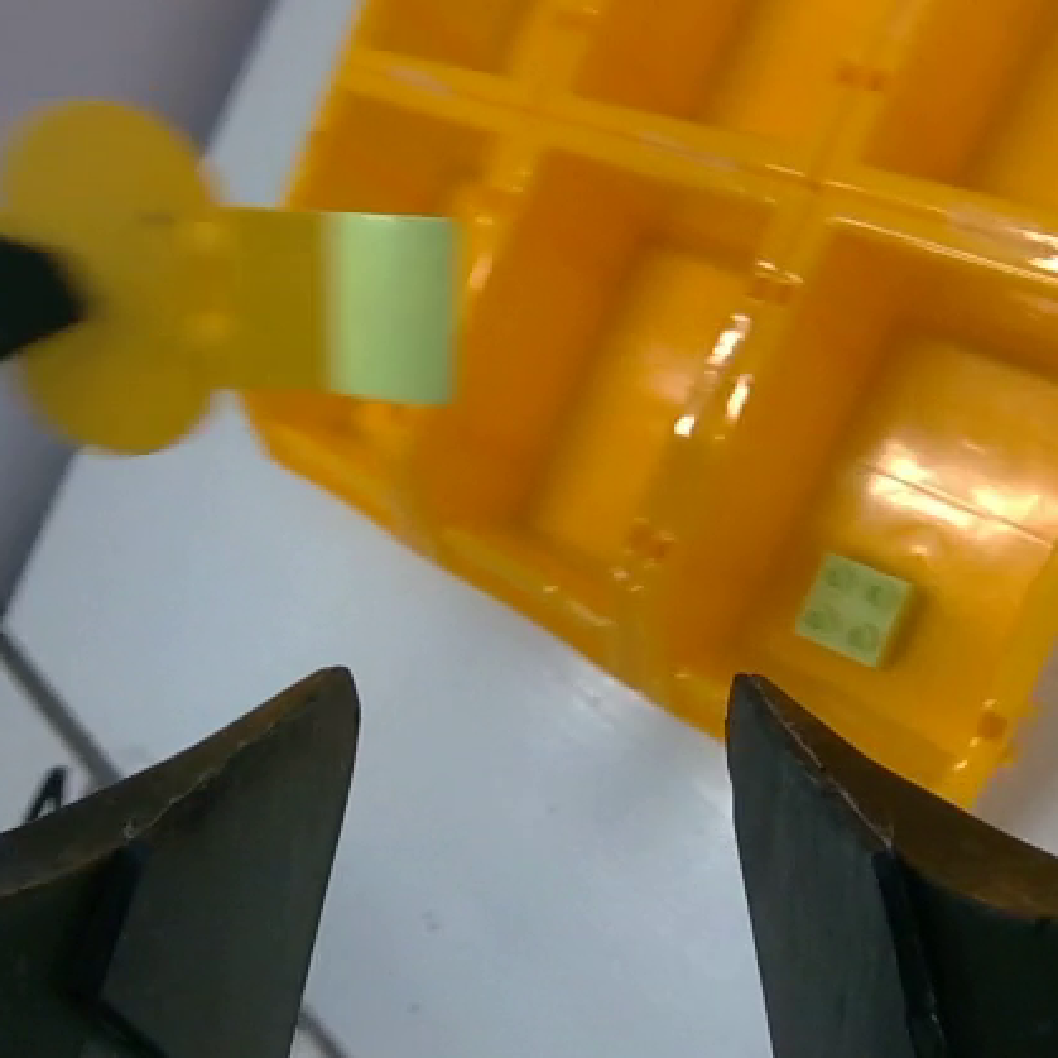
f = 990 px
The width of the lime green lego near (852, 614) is 3.3 cm.
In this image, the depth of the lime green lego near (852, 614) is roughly 34.2 cm.
